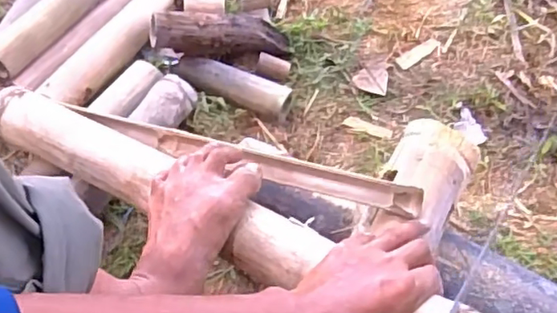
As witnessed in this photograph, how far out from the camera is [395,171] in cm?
65.0

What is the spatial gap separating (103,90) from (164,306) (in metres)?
0.524

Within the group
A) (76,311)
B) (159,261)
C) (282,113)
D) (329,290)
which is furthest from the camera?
(282,113)

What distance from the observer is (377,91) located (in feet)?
3.020

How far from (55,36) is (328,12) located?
44.3cm

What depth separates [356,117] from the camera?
2.943 ft

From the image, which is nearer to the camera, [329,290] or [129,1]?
[329,290]

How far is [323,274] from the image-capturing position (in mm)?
494

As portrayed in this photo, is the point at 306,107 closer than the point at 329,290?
No

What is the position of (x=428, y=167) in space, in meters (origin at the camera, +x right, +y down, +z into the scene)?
(0.157, 0.011, 0.619)

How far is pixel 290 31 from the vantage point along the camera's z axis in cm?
97.4

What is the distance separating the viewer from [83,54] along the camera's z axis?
2.896 feet

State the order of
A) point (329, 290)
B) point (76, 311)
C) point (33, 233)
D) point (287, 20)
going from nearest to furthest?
point (76, 311), point (33, 233), point (329, 290), point (287, 20)

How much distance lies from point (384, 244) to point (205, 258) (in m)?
0.165

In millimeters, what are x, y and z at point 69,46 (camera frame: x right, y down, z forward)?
(-313, -164, 882)

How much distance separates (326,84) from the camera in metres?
0.928

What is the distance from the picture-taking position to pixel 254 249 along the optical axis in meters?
0.563

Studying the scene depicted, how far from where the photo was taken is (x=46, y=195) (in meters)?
0.427

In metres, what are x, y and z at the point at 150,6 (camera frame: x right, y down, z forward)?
(-0.206, -0.242, 0.948)

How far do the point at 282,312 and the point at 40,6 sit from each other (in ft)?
2.202

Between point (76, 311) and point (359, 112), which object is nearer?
point (76, 311)

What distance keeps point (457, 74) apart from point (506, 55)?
90 mm

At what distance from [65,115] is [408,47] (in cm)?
55.9
